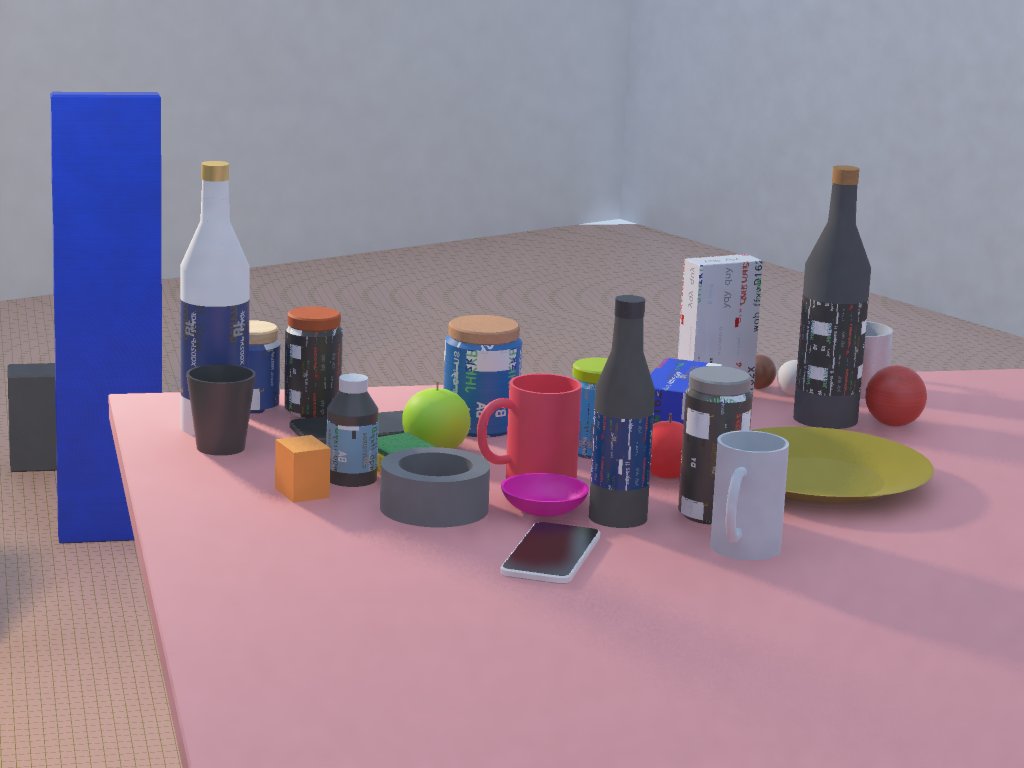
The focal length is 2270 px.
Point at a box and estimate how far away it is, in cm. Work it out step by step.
Pixel: (721, 311)
Edge pixels: (680, 319), (757, 324)
Span in the image = √((757 − 680)² + (324 − 319)²) = 77 px
Real span ≈ 9.4 cm
Distance from the camera = focal length × real span ÷ span in the image = 2270 × 9.4 ÷ 77 = 277.1 cm
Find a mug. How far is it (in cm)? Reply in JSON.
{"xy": [537, 425], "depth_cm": 236.8}
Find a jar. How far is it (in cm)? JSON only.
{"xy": [482, 365], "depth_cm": 252.5}
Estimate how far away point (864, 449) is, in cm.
252.3
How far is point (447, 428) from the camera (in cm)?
246.0
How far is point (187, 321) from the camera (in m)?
2.489
